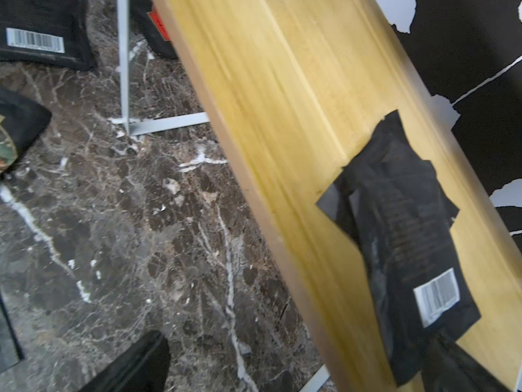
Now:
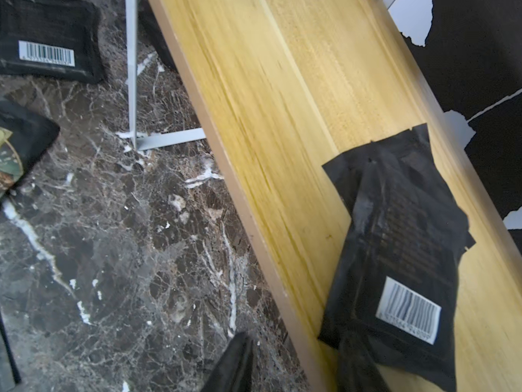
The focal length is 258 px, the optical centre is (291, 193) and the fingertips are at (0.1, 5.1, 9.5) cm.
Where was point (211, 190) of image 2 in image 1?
[205, 174]
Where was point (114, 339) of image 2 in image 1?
[114, 317]
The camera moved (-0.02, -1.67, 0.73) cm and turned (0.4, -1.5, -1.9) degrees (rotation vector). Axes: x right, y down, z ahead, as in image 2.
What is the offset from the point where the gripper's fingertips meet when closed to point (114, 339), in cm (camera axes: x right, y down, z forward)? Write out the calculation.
Same point in image 1: (114, 317)
Lens distortion: small
With the camera's turn undone = (114, 317) rotated by (-0.4, 1.5, 1.9) degrees = (119, 311)
Disparity in y = 311 − 339 = -28 px
Pixels from centre = 311 − 193 = 118 px
Depth = (focal length × move down − pixels from centre × move ahead) ÷ disparity = (258 × (-1.67) − 118 × 0.73) ÷ (-28) = (-430.86 − 86.14) ÷ (-28) = -517 ÷ (-28) = 18.5 cm
Right of the camera ≈ -12.8 cm
Down from the camera ≈ 9.8 cm
From the fingertips = (right, down, depth) − fingertips = (-12.8, 9.8, 18.5) − (0.1, 5.1, 9.5) = (-12.9, 4.7, 9.0) cm
If I closed now, would that point be between the fingertips? no
